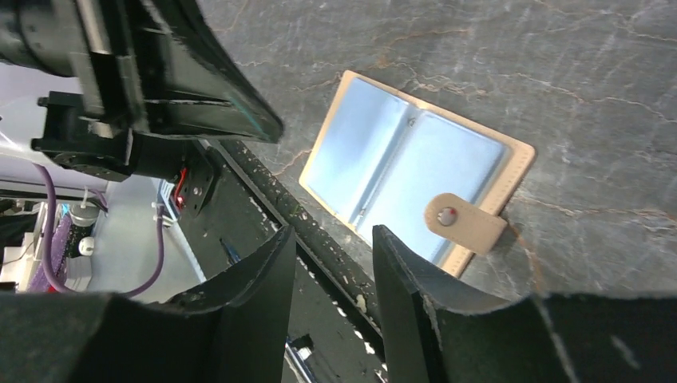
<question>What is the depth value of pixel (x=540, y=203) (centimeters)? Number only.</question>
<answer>17.7</answer>
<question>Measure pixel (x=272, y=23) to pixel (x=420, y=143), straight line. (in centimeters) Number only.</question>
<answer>24.8</answer>
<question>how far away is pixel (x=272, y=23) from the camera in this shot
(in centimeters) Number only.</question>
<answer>37.4</answer>
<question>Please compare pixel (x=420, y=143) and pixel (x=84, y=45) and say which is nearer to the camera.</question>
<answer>pixel (x=84, y=45)</answer>
